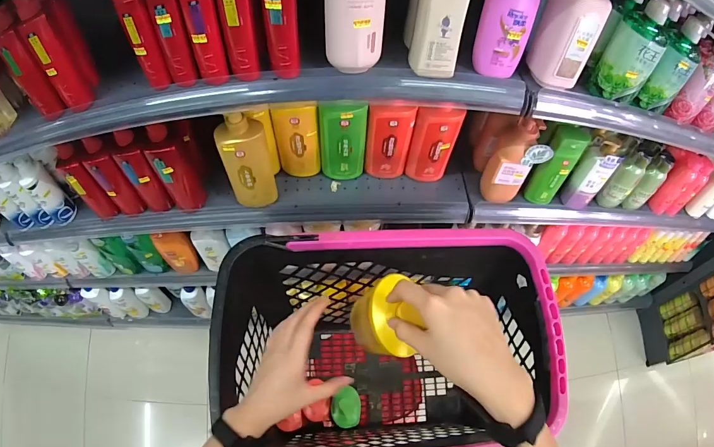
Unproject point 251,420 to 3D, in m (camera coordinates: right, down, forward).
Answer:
(-0.115, 0.213, 0.373)

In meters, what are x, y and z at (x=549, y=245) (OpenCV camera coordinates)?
(0.557, 0.048, 1.027)

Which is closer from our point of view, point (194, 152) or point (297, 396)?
point (297, 396)

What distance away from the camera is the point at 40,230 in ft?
2.468

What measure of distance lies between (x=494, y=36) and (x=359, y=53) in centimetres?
18.9

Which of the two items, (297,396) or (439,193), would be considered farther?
(439,193)

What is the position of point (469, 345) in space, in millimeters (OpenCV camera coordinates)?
(93, 97, 296)

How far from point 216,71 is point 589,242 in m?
1.064

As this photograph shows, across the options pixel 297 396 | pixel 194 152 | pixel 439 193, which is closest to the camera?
pixel 297 396

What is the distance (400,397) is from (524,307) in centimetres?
42.5

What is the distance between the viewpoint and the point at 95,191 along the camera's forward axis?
682 mm

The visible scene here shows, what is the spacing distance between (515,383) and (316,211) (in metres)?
0.613

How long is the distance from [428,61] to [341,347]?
736 mm

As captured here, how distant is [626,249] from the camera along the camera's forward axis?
1057 millimetres

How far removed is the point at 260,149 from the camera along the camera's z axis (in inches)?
25.87

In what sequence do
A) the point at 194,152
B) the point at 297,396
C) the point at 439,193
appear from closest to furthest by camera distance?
the point at 297,396 < the point at 194,152 < the point at 439,193

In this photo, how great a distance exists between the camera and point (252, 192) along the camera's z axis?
2.391 feet

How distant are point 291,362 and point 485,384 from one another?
0.218m

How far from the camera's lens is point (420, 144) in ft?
2.434

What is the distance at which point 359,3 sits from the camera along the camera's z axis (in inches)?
16.12

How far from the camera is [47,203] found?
2.256 feet

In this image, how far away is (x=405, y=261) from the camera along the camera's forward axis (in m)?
0.687
